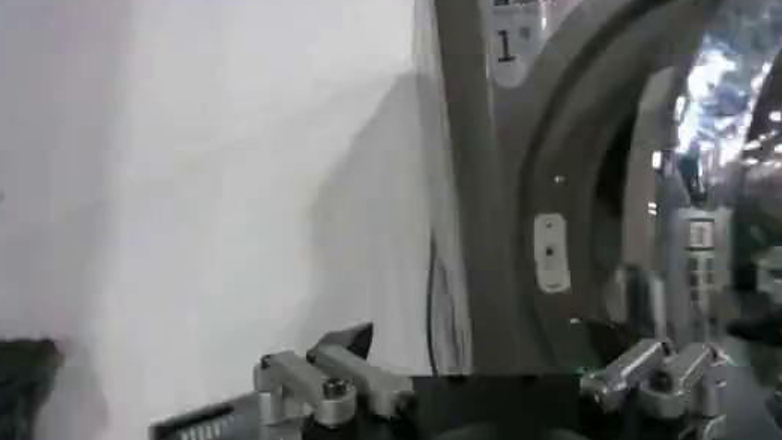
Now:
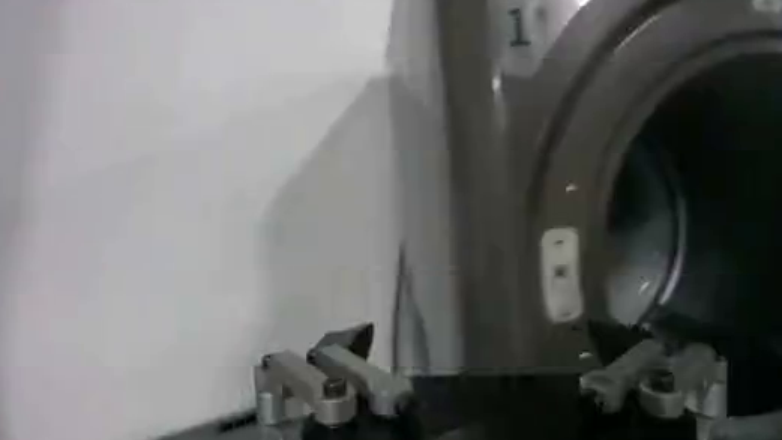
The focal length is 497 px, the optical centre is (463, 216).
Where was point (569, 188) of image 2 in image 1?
[557, 179]
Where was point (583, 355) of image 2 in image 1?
[572, 321]
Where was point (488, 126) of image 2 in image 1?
[483, 132]
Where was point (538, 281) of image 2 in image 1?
[531, 258]
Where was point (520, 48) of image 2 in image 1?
[507, 63]
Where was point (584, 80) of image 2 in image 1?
[566, 87]
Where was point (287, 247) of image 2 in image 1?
[331, 234]
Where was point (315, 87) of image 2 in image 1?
[350, 86]
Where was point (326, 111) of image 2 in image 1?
[361, 107]
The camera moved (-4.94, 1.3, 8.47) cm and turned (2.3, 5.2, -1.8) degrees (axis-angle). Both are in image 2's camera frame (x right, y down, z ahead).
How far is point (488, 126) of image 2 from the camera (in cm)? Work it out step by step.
Match in image 1: (483, 132)
Lens distortion: small
Without the rotation = (483, 132) rotated by (-2.3, -5.2, 1.8) degrees = (440, 152)
Parallax in x = 440 - 488 = -48 px
Pixels from centre = 440 - 463 = -23 px
Depth = (focal length × move right - pixels from centre × move ahead) / parallax = (497 × (-4.94) - (-23) × 8.47) / (-48) = (-2455.18 - (-194.81)) / (-48) = -2260.37 / (-48) = 47.1 cm
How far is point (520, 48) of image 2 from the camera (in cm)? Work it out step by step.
Match in image 1: (507, 63)
Lens distortion: small
Without the rotation = (507, 63) rotated by (-2.3, -5.2, 1.8) degrees = (466, 86)
Parallax in x = 466 - 520 = -54 px
Pixels from centre = 466 - 463 = 3 px
Depth = (focal length × move right - pixels from centre × move ahead) / parallax = (497 × (-4.94) - 3 × 8.47) / (-54) = (-2455.18 - 25.41) / (-54) = -2480.59 / (-54) = 45.9 cm
